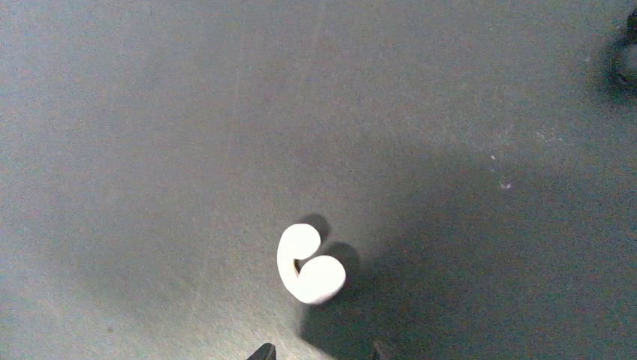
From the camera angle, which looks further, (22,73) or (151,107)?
(22,73)

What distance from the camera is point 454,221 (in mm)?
107

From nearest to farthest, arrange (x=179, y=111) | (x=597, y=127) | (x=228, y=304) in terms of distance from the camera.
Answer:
(x=597, y=127)
(x=228, y=304)
(x=179, y=111)

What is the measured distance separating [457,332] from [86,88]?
0.22 m

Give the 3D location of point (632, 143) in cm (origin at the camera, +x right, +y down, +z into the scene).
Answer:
(9.1, -1.1, 9.3)

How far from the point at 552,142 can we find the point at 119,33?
0.685ft

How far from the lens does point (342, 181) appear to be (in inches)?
4.82

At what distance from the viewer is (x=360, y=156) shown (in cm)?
12.1

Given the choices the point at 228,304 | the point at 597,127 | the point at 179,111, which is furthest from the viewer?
the point at 179,111

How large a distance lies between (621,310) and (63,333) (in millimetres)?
232

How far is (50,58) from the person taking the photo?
0.20 metres

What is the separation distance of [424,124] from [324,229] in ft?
0.17

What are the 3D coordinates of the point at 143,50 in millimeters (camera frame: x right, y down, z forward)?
(-90, -68, 169)

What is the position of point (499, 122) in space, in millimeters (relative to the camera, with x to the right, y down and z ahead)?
(61, -19, 106)

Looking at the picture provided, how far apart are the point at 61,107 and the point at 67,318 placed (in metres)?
0.12

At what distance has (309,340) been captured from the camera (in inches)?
4.72

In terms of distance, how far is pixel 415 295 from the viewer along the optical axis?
0.357 feet

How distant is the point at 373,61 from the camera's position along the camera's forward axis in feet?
0.41

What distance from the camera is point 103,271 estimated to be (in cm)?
16.1

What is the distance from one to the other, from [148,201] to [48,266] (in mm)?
78

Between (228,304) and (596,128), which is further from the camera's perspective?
(228,304)

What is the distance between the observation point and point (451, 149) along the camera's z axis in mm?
110

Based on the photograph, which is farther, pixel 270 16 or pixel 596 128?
pixel 270 16
